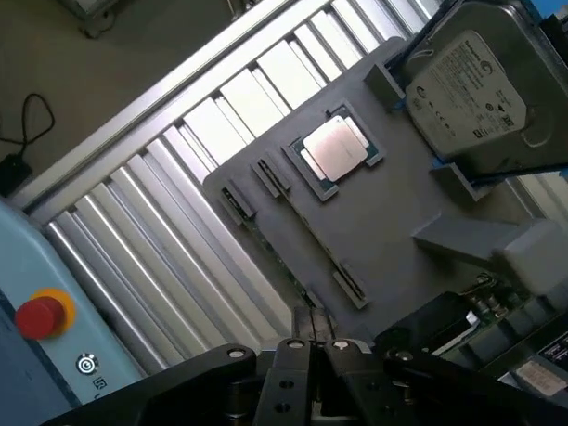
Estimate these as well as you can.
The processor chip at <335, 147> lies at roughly 11.5 inches from the camera.
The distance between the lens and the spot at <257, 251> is 12.3 inches.
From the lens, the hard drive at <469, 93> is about 8.5 inches away.
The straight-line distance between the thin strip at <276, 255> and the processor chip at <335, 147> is 4.0 inches.
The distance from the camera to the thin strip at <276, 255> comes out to 12.2 inches.
